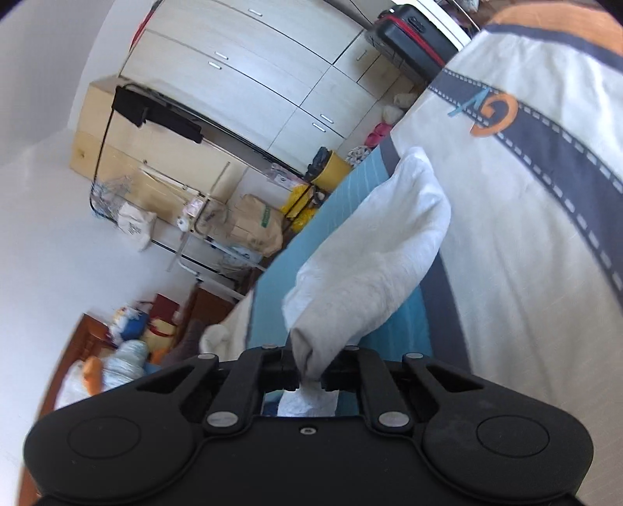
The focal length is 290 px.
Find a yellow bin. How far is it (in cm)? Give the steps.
Pixel: (331, 169)
Endpoints: (315, 186), (338, 155)
Size in the image = sqrt((338 - 315)^2 + (186 - 155)^2) = 39 px
Physical size ≈ 21.7 cm
Depth = focal length * physical size / size in the image = 290 * 21.7 / 39 = 161.4 cm
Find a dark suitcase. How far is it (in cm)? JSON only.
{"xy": [412, 35], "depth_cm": 75.1}
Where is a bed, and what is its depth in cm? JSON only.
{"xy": [518, 241], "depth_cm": 19.2}
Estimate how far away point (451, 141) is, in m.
0.322
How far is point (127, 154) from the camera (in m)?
1.766
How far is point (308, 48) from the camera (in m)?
1.404
